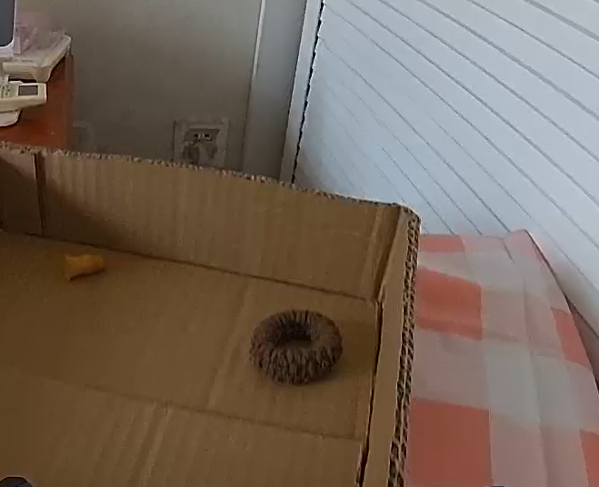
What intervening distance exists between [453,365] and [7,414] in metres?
0.23

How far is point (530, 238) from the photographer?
50.0cm

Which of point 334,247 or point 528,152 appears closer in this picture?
point 334,247

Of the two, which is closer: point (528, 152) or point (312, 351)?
point (312, 351)

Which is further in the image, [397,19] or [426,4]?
[397,19]

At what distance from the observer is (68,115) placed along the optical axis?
717 millimetres

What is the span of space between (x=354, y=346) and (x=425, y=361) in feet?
0.14

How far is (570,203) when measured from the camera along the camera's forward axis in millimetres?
458

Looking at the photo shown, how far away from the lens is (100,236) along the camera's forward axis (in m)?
0.39

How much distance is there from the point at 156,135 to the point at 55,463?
836 mm

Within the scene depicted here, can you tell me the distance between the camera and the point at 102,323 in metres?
0.34

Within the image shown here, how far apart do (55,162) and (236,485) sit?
0.21 metres

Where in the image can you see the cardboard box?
(377, 436)

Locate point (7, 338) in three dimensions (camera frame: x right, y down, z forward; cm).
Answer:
(-14.7, 4.5, 31.9)

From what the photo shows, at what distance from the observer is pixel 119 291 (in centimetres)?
36.4

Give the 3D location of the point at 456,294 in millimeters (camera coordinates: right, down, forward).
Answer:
(98, 31, 417)

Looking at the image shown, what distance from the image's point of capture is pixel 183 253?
0.39m

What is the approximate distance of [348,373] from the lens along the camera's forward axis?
331mm
